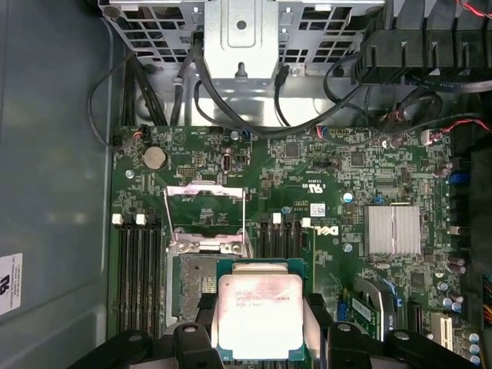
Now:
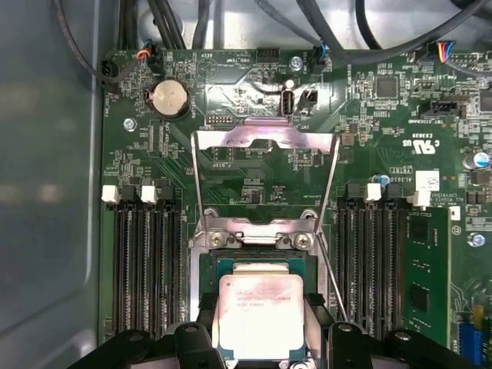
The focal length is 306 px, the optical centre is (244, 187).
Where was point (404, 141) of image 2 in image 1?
[303, 185]
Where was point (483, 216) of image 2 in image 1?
[352, 232]
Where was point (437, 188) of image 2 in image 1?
[323, 215]
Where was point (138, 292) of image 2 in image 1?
[134, 281]
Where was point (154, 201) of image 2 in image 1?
[143, 223]
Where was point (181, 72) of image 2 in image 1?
[162, 140]
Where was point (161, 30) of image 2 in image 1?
[150, 110]
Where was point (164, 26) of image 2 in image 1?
[152, 108]
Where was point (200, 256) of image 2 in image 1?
[173, 258]
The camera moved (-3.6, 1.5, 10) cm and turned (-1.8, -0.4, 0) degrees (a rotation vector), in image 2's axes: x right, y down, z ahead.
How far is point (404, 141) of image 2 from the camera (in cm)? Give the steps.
Same point in image 1: (303, 185)
Lens distortion: small
Without the rotation = (303, 185) rotated by (1.8, 0.4, 0) degrees = (305, 175)
Shift in x = 305 - 404 = -99 px
Pixels from centre = 305 - 244 = 61 px
Depth = (focal length * move right - pixels from centre * move ahead) / shift = (306 * (-3.6) - 61 * 10) / (-99) = (-1101.6 - 610) / (-99) = -1711.6 / (-99) = 17.3 cm
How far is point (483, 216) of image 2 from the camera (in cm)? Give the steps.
Same point in image 1: (352, 232)
Lens distortion: small
Without the rotation = (352, 232) rotated by (1.8, 0.4, 0) degrees = (354, 222)
Shift in x = 354 - 483 = -129 px
Pixels from centre = 354 - 244 = 110 px
Depth = (focal length * move right - pixels from centre * move ahead) / shift = (306 * (-3.6) - 110 * 10) / (-129) = (-1101.6 - 1100) / (-129) = -2201.6 / (-129) = 17.1 cm
